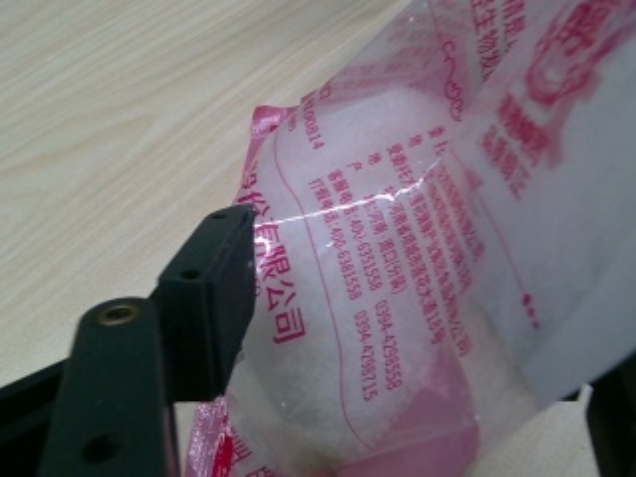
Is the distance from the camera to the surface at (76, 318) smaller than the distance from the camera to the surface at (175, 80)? yes
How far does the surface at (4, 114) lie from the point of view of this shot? roughly 20.7 centimetres
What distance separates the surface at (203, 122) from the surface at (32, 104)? roughly 8.4 centimetres
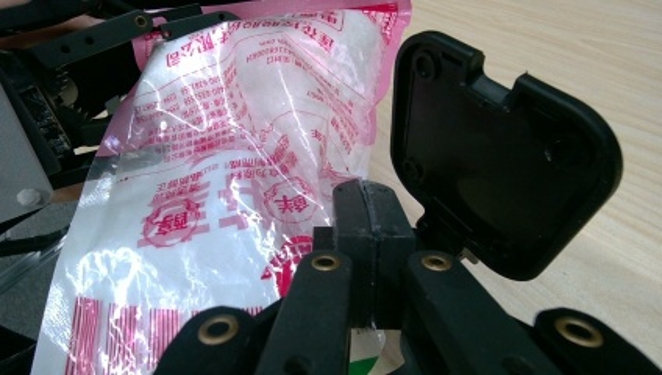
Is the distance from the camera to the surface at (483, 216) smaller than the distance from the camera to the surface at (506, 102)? no
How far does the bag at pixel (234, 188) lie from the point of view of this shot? roughly 12.8 centimetres
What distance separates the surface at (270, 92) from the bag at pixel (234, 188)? roughly 4.8 centimetres
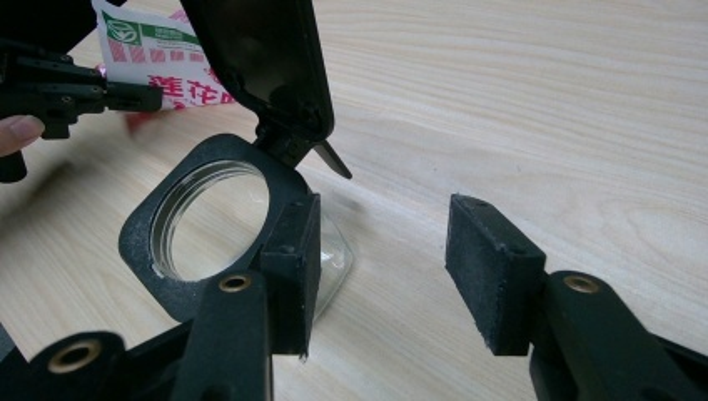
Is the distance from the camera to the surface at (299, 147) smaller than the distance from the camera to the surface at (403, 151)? yes
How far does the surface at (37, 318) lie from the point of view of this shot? roughly 25.6 centimetres
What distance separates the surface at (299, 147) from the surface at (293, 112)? roughly 1.7 centimetres
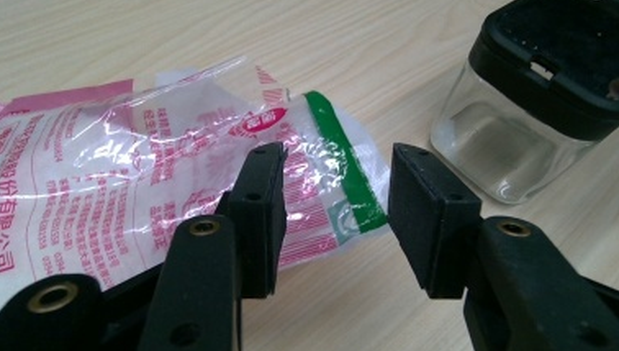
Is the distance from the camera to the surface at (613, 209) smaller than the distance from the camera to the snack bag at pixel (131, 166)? no
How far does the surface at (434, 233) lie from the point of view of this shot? roughly 8.0 centimetres
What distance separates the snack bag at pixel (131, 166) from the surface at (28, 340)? roughly 12.8 centimetres
